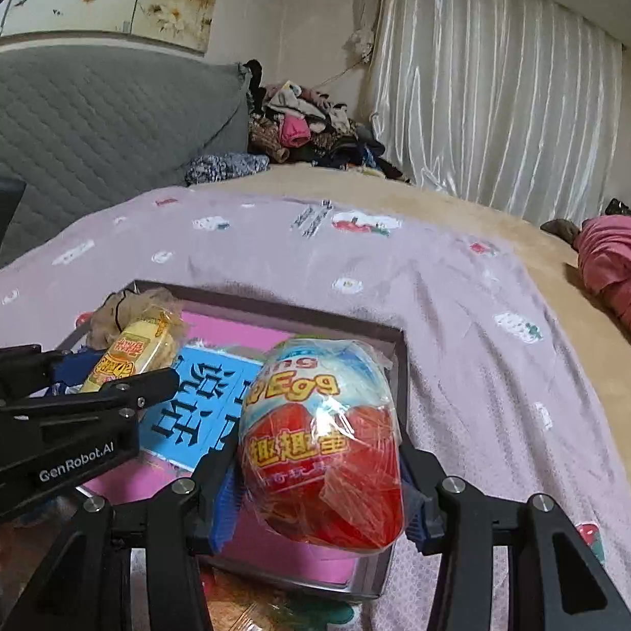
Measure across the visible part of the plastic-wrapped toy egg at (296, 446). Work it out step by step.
True span ~ 4.6 cm
Edges: (239, 449), (400, 442)
Span in the image = sqrt((400 - 239)**2 + (449 - 442)**2) = 161 px
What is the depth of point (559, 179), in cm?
176.4
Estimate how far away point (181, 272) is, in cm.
37.9
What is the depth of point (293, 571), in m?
0.144
